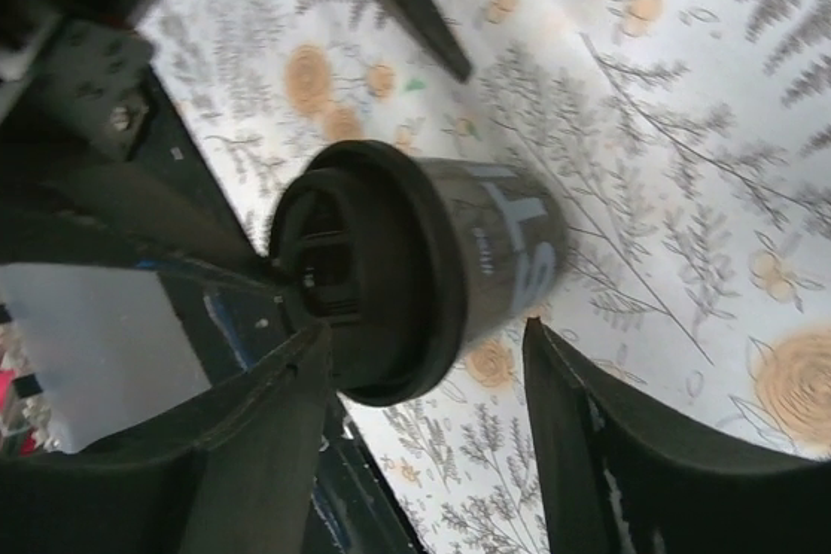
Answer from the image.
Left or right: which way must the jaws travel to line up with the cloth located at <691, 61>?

right

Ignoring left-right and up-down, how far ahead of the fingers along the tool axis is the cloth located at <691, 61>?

4.4 inches

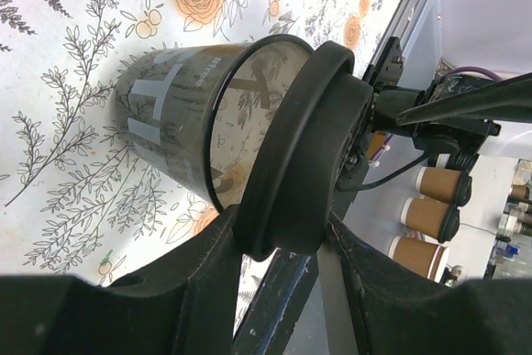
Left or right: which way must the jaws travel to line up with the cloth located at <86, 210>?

left

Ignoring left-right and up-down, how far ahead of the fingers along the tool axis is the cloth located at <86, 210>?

1.0 inches

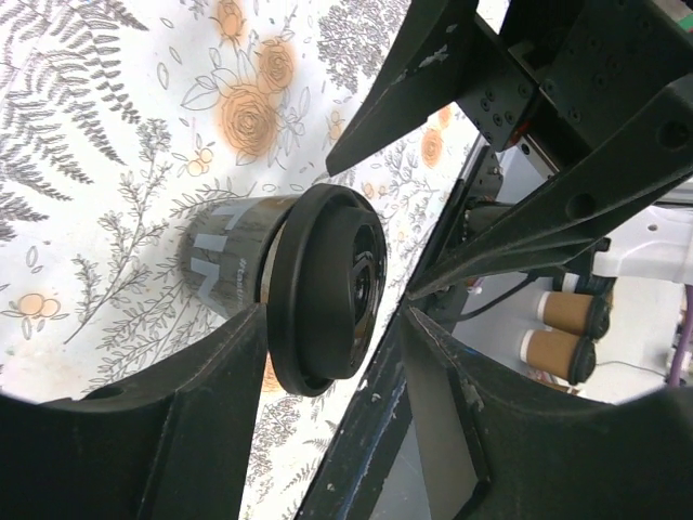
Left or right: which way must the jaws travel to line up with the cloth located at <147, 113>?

left

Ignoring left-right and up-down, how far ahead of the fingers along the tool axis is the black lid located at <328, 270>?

0.7 inches

